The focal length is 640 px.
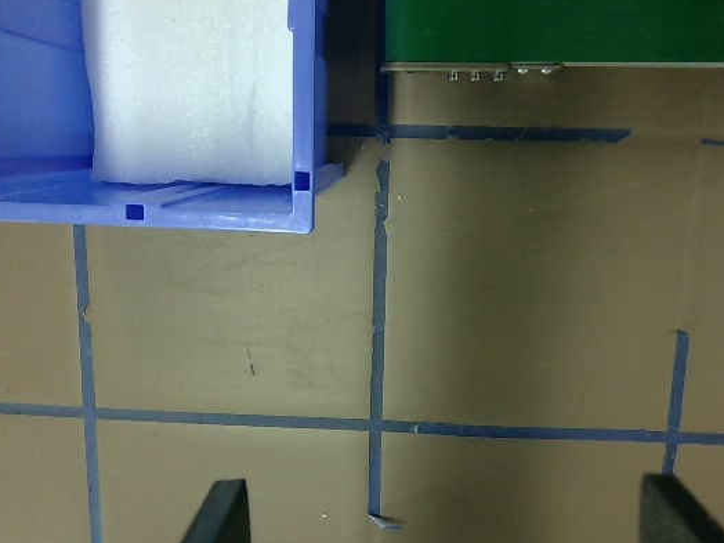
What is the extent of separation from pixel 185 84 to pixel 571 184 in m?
0.292

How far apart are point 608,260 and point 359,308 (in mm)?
198

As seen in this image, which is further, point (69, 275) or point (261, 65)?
point (69, 275)

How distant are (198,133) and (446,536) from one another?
0.385 metres

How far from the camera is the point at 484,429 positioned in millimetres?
524

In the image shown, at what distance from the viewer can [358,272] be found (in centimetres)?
50.7

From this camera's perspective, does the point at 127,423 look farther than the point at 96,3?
Yes

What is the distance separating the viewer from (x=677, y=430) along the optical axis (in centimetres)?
51.1

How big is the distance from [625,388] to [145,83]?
17.01 inches

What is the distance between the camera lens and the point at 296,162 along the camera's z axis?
1.168 feet

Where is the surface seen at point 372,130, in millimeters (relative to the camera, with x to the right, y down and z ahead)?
(8, -107, 484)

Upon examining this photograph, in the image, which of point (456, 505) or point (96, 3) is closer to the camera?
point (96, 3)

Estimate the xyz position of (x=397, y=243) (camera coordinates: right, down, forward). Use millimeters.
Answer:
(28, -22, 500)

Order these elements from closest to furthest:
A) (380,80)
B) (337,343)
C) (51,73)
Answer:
(51,73)
(380,80)
(337,343)

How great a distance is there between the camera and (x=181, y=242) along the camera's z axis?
0.514 m

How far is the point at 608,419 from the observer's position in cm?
51.3

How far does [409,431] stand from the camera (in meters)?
0.530

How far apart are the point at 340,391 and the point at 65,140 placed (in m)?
0.277

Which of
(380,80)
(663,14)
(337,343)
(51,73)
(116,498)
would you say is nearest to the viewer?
(663,14)

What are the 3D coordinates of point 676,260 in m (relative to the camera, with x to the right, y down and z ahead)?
(0.242, -0.008, 0.484)

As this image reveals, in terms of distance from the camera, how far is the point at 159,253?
1.698 feet

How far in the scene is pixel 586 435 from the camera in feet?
1.699

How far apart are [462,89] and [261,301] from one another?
22.7cm
